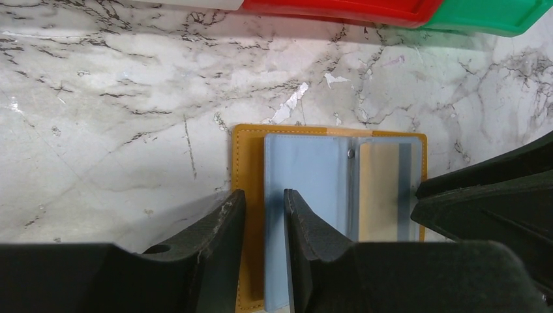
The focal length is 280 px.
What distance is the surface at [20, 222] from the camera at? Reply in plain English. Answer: The surface at [20, 222] has a depth from the camera of 113 mm.
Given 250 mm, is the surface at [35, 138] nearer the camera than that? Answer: yes
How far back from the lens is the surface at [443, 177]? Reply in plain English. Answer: Seen from the camera, the surface at [443, 177] lies at a depth of 192 mm.
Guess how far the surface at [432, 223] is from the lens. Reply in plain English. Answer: Relative to the camera, the surface at [432, 223] sits at a depth of 166 mm.
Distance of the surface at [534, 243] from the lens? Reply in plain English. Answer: The camera depth at the surface at [534, 243] is 141 mm.
